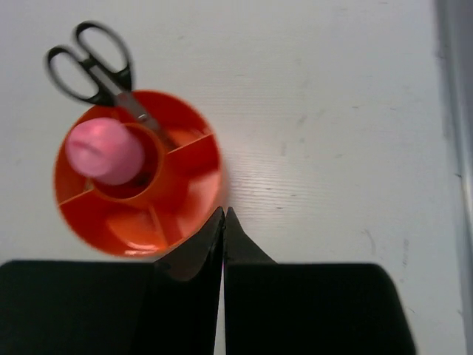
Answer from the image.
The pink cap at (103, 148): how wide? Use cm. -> About 5.2 cm.
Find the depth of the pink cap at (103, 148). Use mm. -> About 185 mm.
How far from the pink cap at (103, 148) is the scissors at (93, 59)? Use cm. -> About 10.2 cm.
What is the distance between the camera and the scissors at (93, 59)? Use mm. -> About 238 mm.
